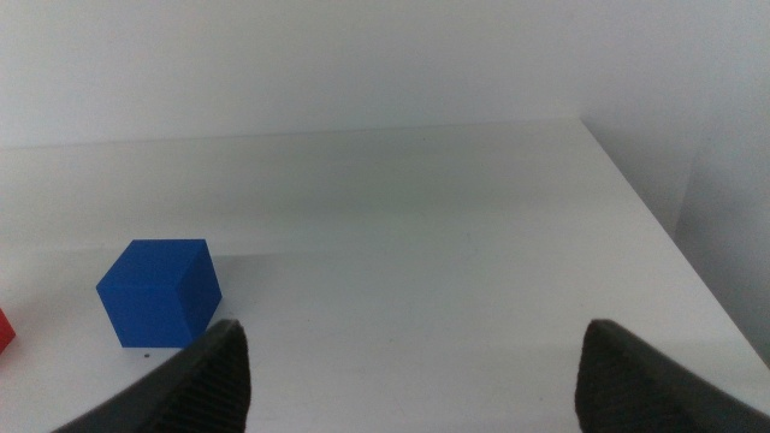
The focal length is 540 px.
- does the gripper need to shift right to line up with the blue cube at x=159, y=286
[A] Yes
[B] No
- B
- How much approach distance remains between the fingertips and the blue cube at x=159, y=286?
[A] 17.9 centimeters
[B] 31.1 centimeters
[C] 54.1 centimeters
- A
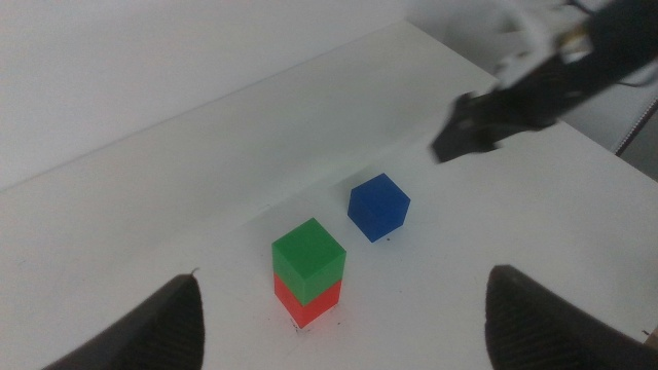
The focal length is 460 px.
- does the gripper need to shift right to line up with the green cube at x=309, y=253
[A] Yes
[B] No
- B
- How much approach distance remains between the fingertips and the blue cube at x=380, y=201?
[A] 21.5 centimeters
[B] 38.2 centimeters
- B
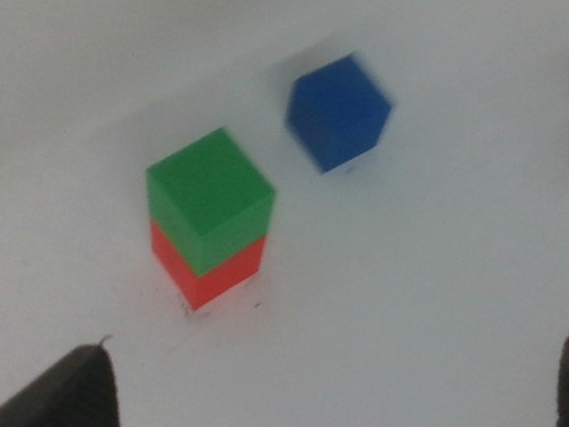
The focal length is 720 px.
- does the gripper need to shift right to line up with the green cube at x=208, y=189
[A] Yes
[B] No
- B
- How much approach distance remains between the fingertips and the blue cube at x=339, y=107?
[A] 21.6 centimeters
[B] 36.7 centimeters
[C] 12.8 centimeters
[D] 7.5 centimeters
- B
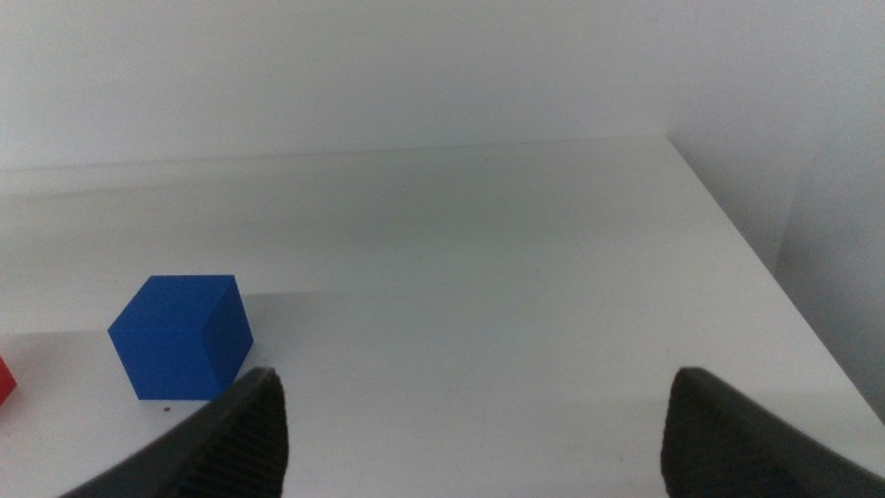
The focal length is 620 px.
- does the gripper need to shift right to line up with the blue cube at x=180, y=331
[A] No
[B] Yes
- A
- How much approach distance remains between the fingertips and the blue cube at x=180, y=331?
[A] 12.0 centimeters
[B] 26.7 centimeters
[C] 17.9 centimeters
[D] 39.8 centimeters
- C
